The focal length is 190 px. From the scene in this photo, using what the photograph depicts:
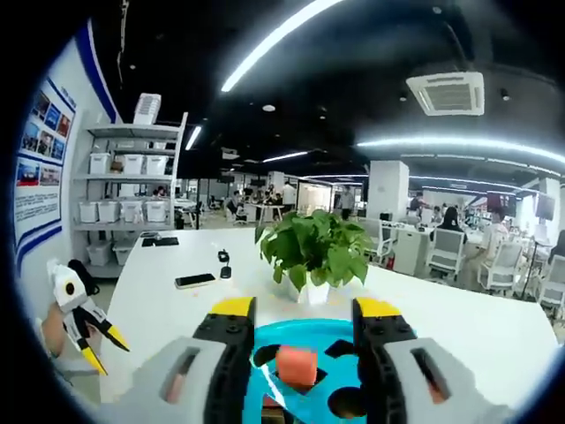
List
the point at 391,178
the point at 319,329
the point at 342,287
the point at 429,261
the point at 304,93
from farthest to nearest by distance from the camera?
the point at 391,178 → the point at 304,93 → the point at 429,261 → the point at 342,287 → the point at 319,329

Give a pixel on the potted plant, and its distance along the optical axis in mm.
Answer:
(314, 252), 497 mm

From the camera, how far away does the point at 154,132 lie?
156.2 centimetres

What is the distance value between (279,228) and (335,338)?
401mm

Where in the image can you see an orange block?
(296, 365)

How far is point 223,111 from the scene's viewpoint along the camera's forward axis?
3.069m

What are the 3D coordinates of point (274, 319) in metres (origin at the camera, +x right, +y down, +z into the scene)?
(-0.064, 0.298, 0.471)

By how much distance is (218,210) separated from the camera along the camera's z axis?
20.656 feet

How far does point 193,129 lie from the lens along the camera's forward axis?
361.8 cm

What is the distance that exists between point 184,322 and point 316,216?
20.03 inches

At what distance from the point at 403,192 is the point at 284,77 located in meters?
4.770

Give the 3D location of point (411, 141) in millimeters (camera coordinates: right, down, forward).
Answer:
(2440, -1579, 3173)

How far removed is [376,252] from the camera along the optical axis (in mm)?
2678

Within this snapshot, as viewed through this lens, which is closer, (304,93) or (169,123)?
(304,93)

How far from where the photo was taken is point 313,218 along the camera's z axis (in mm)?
571

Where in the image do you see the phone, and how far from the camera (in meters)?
(194, 280), 0.602 meters

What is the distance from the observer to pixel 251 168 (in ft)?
19.713

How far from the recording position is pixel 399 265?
2.683m

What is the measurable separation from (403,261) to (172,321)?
3116 mm

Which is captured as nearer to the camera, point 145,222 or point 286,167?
point 145,222
